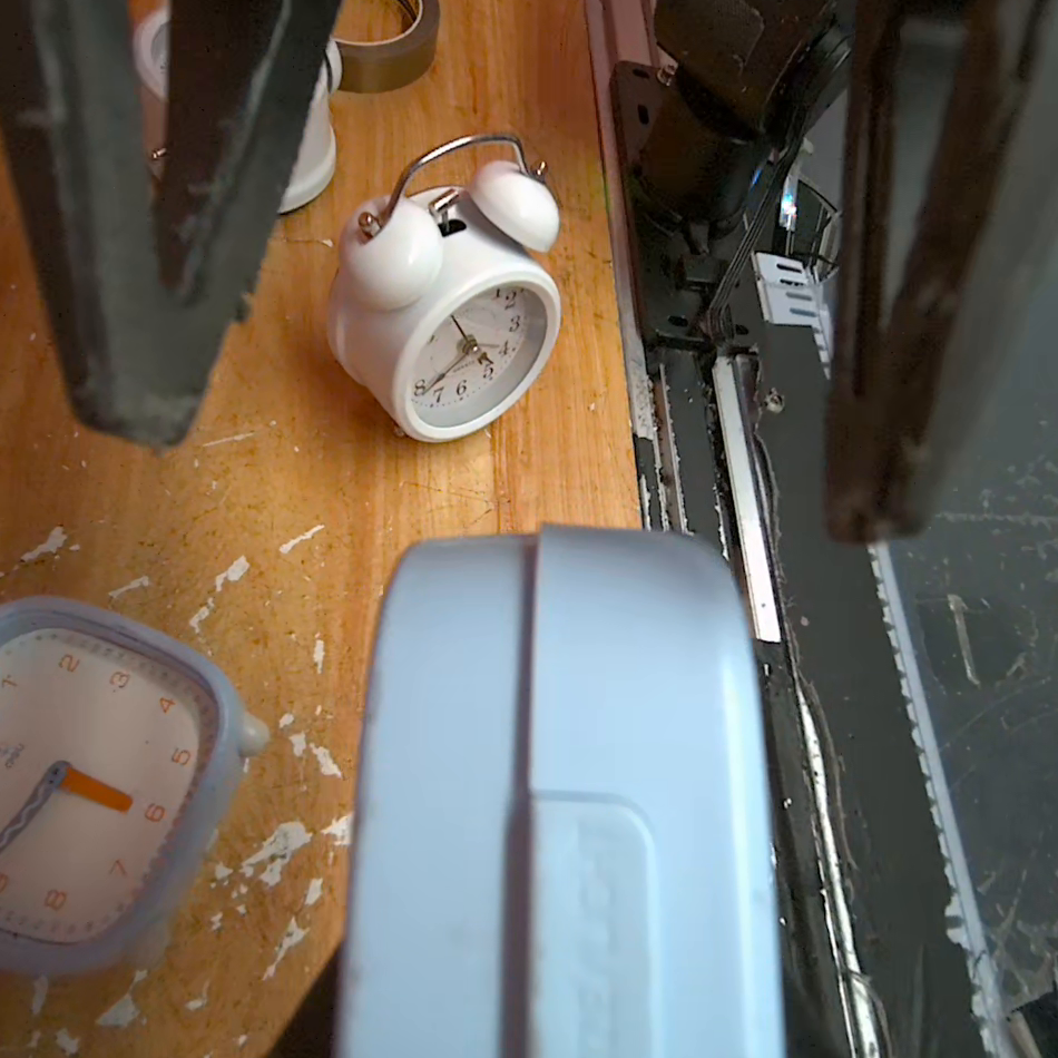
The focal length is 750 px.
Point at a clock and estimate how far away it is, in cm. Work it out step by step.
Location: (441, 304)
Endpoints: (356, 379), (555, 201)
Size in the image = √((555 − 356)² + (379 − 201)²) = 267 px
True size ≈ 9.5 cm
Distance from the camera = focal length × true size ÷ size in the image = 750 × 9.5 ÷ 267 = 26.7 cm
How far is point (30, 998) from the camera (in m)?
0.223
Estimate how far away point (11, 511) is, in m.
0.276
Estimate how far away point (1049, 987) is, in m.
0.303
